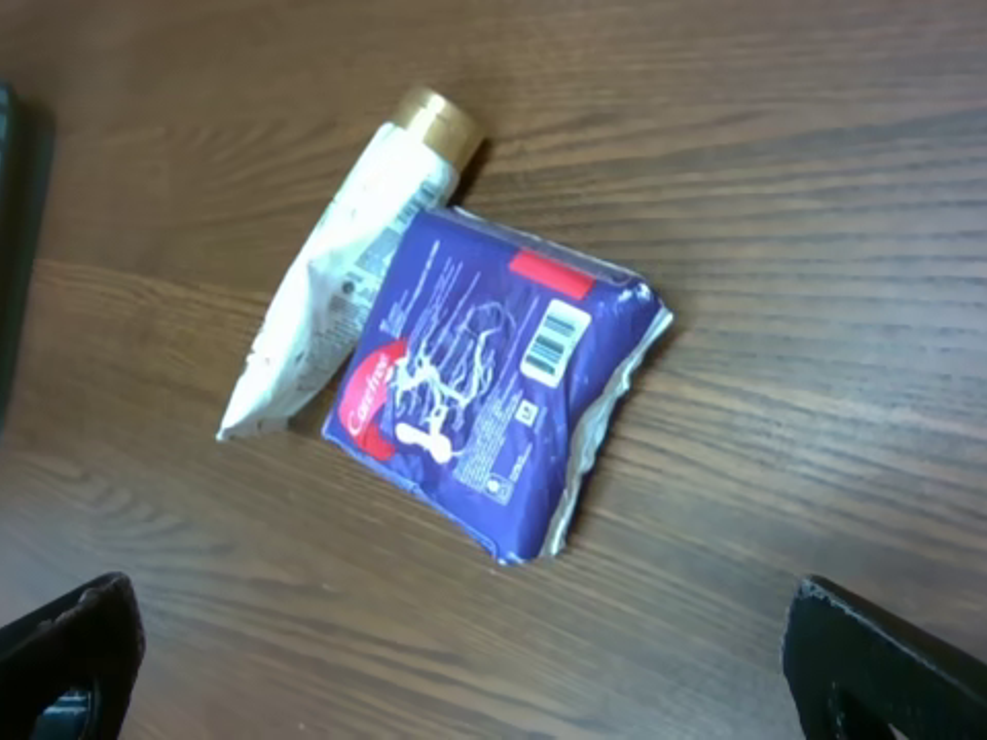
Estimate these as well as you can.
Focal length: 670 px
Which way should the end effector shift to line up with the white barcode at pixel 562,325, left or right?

Right

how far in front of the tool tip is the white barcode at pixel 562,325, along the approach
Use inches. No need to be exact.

7 inches

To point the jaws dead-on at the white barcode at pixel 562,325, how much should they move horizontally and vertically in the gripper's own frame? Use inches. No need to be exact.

2 inches right, 1 inch down

